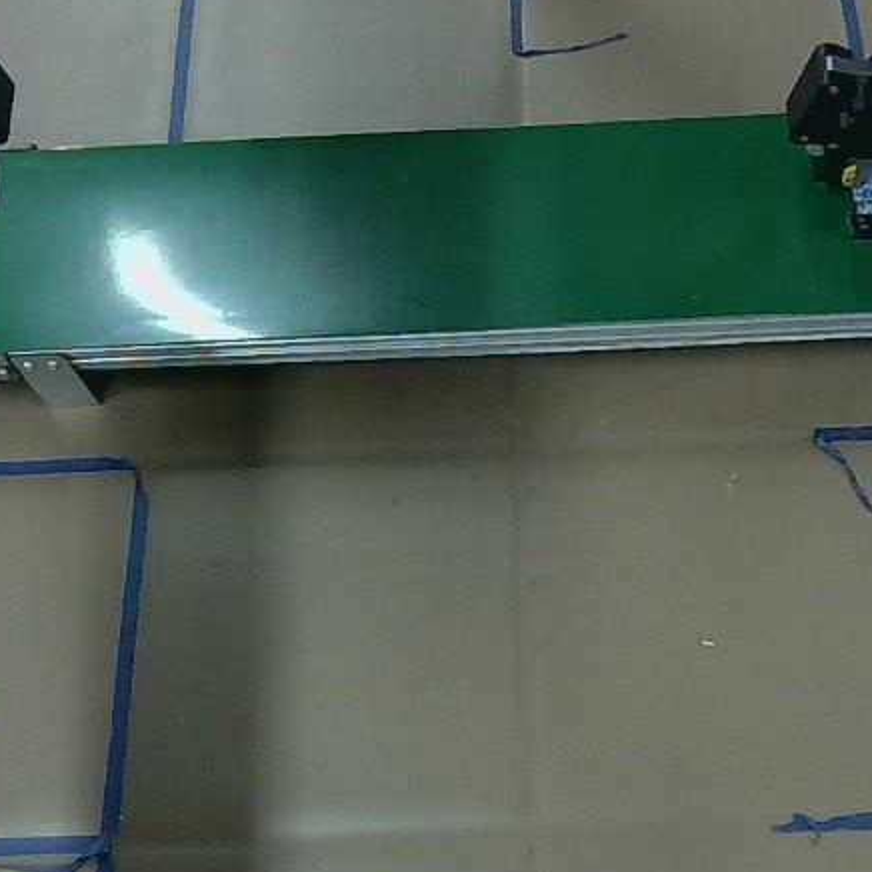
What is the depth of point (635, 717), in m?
0.809
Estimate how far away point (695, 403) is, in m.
0.894
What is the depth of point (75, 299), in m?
0.868
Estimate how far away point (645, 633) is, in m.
0.828
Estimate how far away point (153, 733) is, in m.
0.824
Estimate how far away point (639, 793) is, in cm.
79.4
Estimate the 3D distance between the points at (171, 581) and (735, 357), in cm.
38.4
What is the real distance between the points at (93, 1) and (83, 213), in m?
0.246
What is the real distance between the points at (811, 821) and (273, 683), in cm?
32.0
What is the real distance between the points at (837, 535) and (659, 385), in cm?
14.7
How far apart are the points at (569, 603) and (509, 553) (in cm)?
4.9
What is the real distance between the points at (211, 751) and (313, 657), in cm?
8.0
